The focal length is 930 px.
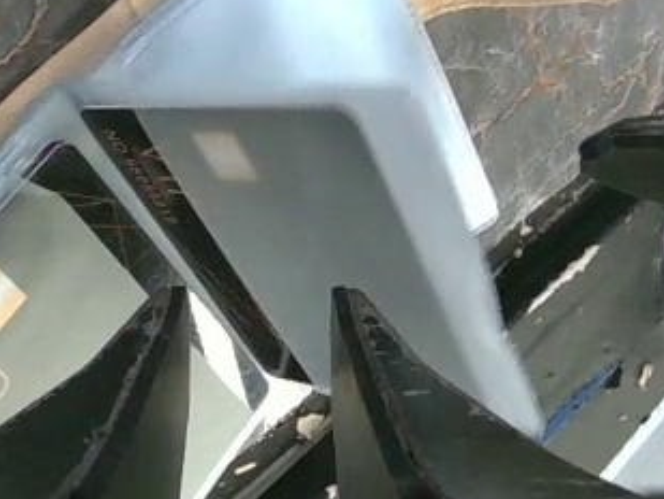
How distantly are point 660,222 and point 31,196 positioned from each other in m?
0.278

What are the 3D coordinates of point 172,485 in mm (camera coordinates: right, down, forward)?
(-19, 28, 112)

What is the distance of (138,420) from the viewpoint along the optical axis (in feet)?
0.300

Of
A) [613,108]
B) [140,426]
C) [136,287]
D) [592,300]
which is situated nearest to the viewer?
[140,426]

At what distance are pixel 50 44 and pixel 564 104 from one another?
0.178m

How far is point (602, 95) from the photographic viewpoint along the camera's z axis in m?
0.304

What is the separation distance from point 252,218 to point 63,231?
0.117 feet

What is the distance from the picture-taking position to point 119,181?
164 mm

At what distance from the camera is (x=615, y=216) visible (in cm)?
33.9

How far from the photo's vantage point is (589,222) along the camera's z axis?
332mm

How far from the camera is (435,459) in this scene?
82 millimetres

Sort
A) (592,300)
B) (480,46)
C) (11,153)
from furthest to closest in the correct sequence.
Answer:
(592,300) → (480,46) → (11,153)

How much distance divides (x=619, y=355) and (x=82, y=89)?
0.903 ft

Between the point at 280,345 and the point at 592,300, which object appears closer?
the point at 280,345

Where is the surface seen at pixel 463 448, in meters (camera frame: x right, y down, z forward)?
(0.011, 0.018, 0.085)

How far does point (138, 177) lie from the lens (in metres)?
0.165

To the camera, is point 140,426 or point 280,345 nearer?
point 140,426

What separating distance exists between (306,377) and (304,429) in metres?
0.057

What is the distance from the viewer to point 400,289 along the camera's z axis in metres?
0.191

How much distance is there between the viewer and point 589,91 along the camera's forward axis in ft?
0.975

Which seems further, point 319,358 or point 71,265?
point 319,358

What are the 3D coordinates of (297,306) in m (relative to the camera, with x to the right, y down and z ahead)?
(-0.007, 0.011, 0.190)
